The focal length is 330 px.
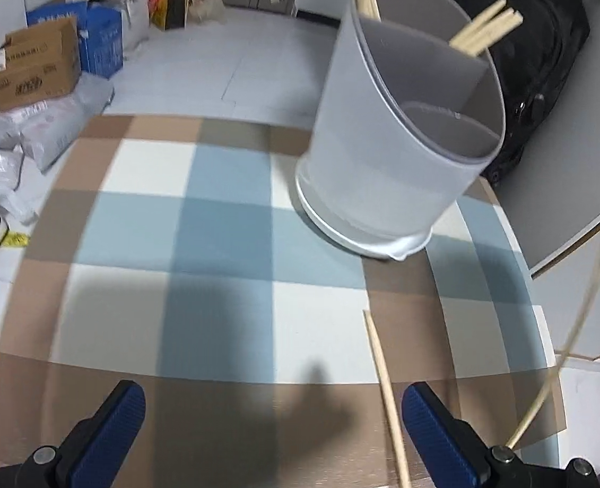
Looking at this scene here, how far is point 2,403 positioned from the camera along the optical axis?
0.105 m

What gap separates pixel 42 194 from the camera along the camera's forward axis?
0.650 metres

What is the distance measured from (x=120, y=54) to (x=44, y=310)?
1308 mm

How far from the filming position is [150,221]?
203 mm

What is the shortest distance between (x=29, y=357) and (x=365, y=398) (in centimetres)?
19.7

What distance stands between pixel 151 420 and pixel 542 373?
31.1 cm

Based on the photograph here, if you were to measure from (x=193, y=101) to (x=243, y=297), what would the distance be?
3.374ft

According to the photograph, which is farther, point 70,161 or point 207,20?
point 207,20

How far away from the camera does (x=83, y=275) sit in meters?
0.166

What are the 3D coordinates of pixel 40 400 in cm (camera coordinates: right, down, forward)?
(-13.7, 7.6, 11.7)

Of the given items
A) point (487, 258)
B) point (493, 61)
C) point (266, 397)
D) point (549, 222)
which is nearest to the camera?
point (266, 397)

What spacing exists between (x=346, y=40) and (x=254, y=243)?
0.140m

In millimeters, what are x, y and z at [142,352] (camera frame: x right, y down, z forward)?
(-84, 56, 153)

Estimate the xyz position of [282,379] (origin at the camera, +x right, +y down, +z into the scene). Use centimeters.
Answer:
(-0.9, 7.3, 16.7)

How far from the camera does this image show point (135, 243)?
0.190 metres

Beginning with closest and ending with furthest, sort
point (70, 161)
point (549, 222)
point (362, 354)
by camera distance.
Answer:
point (362, 354), point (70, 161), point (549, 222)

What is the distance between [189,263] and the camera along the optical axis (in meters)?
0.193

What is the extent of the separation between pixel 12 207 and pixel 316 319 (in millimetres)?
769

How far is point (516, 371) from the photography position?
213mm

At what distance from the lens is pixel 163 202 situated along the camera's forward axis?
21.5cm

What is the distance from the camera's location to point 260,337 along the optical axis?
0.178m

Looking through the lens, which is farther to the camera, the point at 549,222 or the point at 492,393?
the point at 549,222
